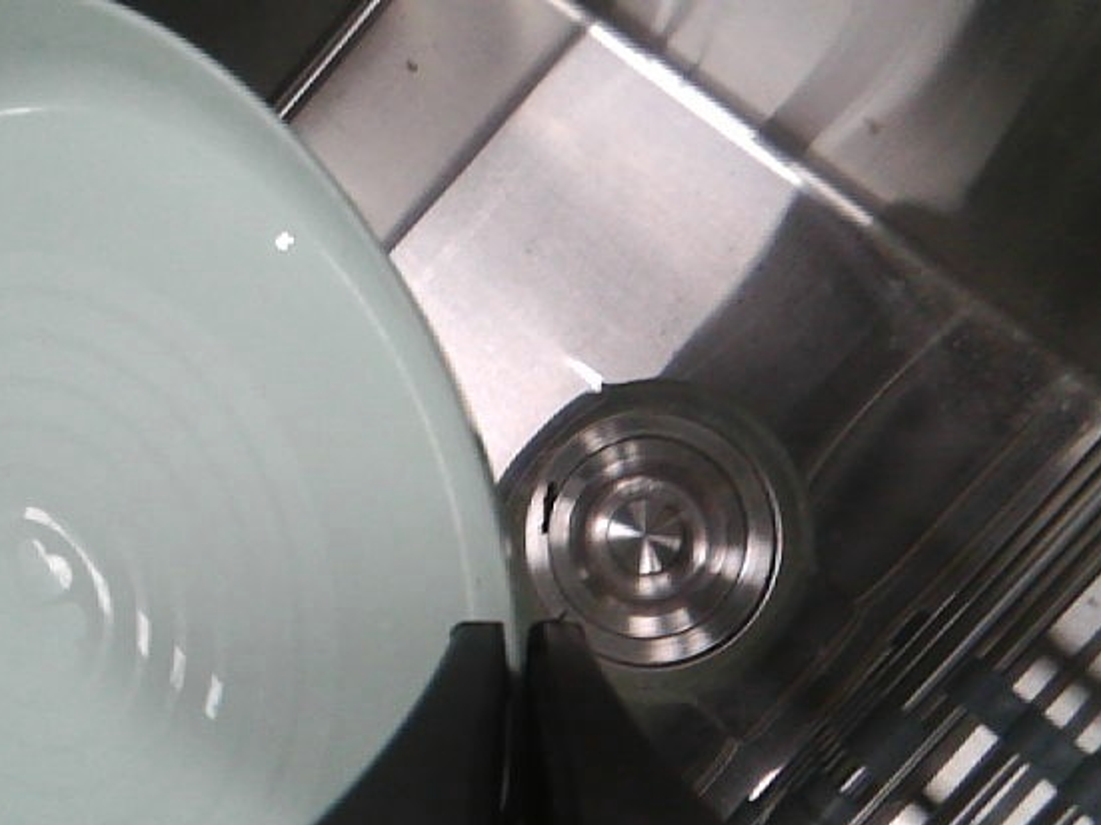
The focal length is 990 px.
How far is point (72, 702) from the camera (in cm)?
14.9
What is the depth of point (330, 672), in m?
0.135
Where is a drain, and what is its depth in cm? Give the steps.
Position in the image: (656, 518)
Edge pixels: (620, 386), (693, 661)
Apparent span = √((693 - 620)² + (661 - 386)²) = 285 px
Physical span ≈ 12.2 cm
Distance = focal length × physical span / apparent span = 990 × 12.2 / 285 = 42.4 cm
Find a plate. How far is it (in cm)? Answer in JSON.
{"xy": [190, 534], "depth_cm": 14.1}
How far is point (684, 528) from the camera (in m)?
0.422
